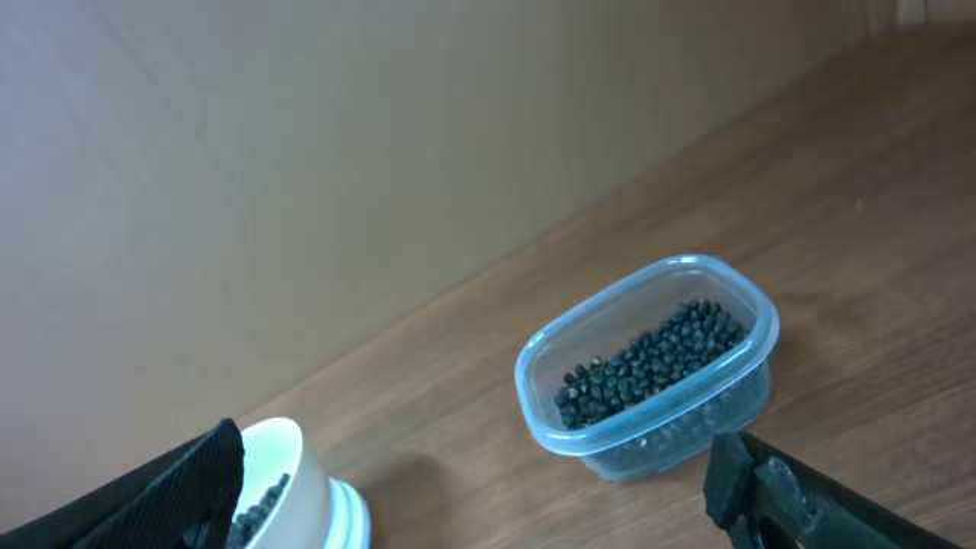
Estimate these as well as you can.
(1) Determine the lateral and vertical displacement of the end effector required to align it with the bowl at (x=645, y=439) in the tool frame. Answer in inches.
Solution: right 3.7 in; down 5.4 in
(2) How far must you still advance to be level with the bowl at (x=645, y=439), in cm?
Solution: ~15.0 cm
